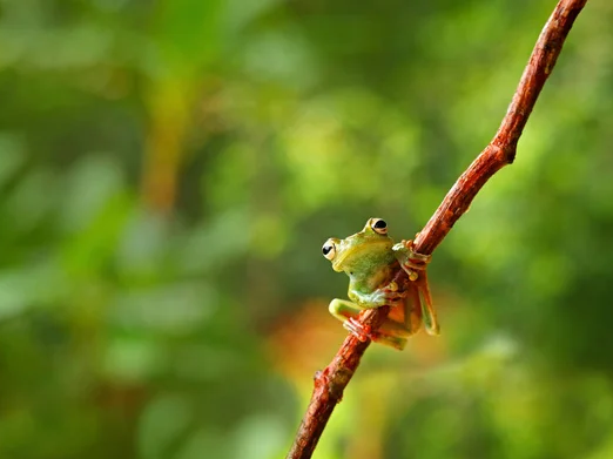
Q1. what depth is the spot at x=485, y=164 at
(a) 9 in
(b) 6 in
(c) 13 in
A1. c

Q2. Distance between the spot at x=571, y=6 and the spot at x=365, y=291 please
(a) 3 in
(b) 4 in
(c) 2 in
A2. b

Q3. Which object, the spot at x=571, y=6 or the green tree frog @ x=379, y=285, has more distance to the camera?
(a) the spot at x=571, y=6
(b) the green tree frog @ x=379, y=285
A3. b

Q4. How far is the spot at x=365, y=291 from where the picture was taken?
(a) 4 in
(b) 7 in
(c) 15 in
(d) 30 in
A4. c

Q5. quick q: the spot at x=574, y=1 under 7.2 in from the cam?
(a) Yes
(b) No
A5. b

